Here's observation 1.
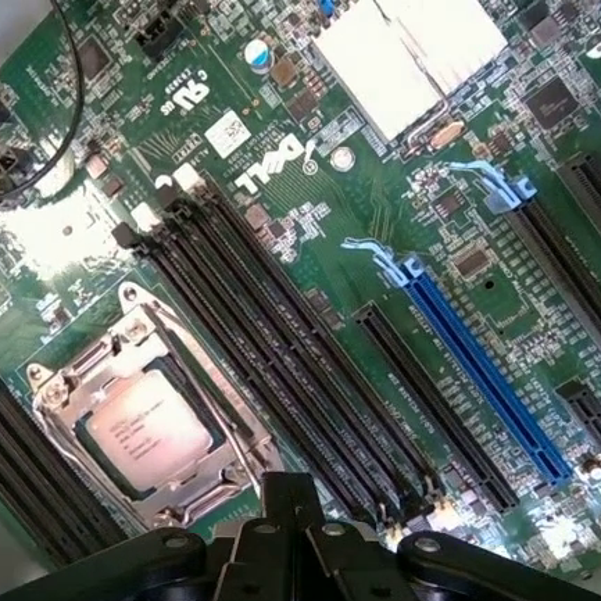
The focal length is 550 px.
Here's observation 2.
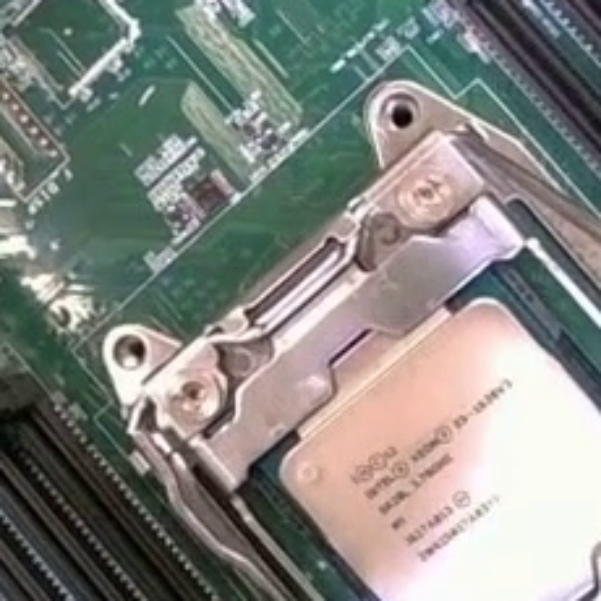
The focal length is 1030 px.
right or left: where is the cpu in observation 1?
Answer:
left
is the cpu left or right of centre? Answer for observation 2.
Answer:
right
